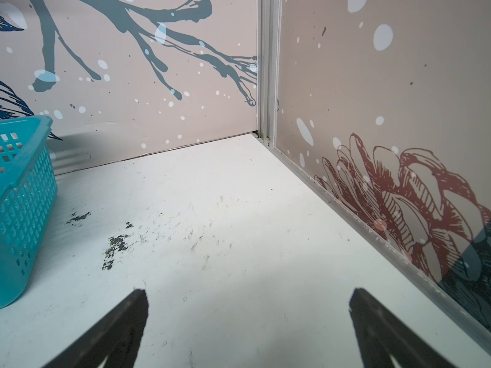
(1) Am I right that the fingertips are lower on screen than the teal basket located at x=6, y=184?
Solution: yes
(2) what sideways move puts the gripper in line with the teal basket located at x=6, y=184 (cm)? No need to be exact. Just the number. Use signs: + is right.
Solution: -21
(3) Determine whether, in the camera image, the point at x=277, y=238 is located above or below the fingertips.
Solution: above
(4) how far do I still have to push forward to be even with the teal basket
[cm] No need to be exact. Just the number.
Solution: 9
